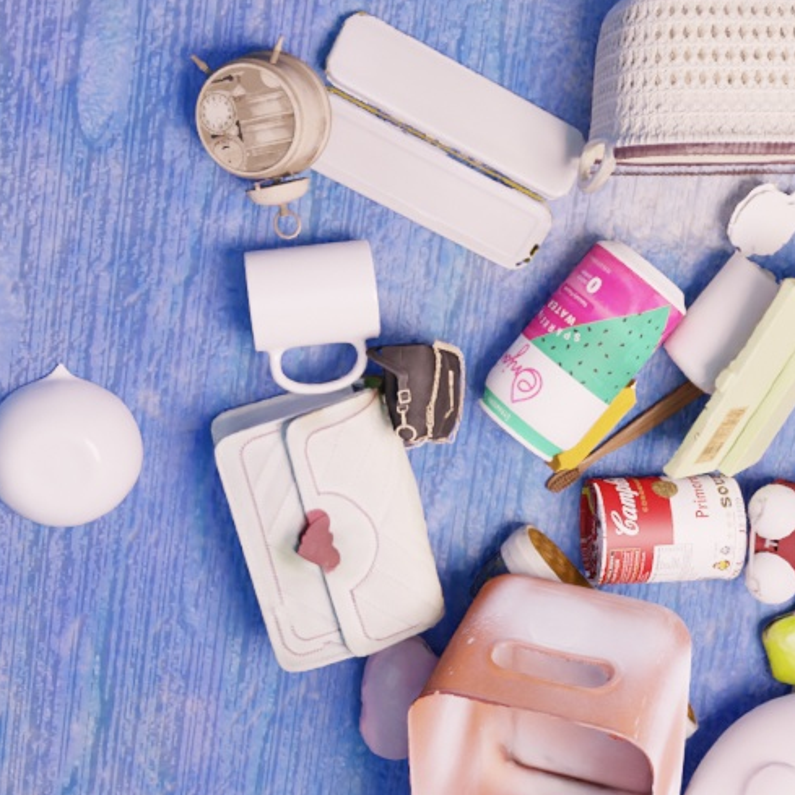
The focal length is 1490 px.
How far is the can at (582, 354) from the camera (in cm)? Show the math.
Opposite edges: (658, 270), (517, 441)
Physical size across the view ≈ 17.2 cm
Size in pixels = √((658 - 517)² + (441 - 270)²) = 222 px
Depth = focal length × physical size / size in pixels = 1490 × 17.2 / 222 = 115.4 cm
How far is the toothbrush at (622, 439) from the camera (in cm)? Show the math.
Opposite edges: (547, 488), (696, 386)
Physical size across the view ≈ 14.8 cm
Size in pixels = √((696 - 547)² + (488 - 386)²) = 181 px
Depth = focal length × physical size / size in pixels = 1490 × 14.8 / 181 = 121.8 cm
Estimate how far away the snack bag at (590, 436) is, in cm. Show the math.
Opposite edges: (553, 473), (636, 391)
Physical size across the view ≈ 9.4 cm
Size in pixels = √((636 - 553)² + (473 - 391)²) = 117 px
Depth = focal length × physical size / size in pixels = 1490 × 9.4 / 117 = 119.7 cm
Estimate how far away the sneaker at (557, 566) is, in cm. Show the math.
Opposite edges: (475, 579), (697, 720)
Physical size across the view ≈ 21.5 cm
Size in pixels = √((697 - 475)² + (720 - 579)²) = 263 px
Depth = focal length × physical size / size in pixels = 1490 × 21.5 / 263 = 121.8 cm
